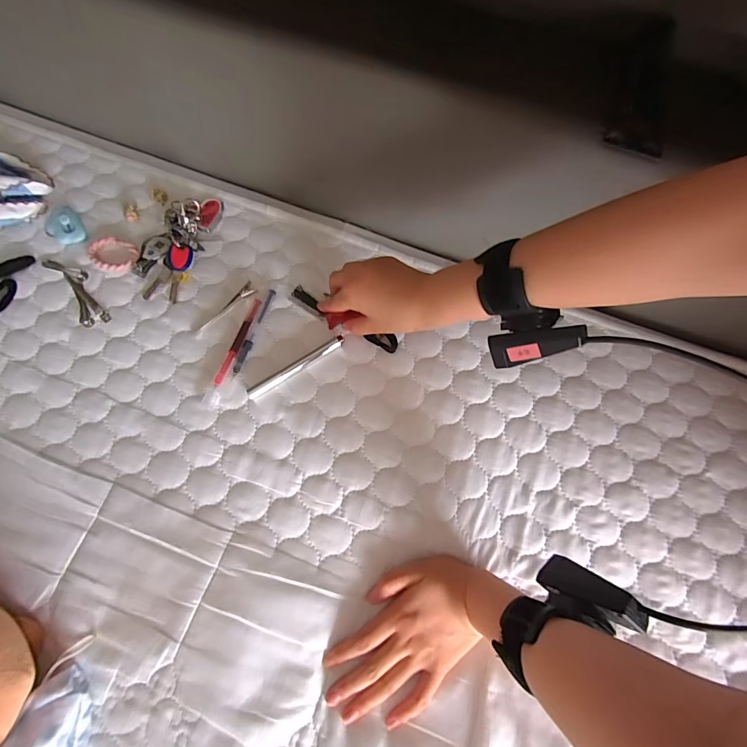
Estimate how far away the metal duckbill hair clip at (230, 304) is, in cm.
45.7
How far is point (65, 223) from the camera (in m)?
0.477
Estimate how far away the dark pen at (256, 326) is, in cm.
45.0
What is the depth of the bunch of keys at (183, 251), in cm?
47.7
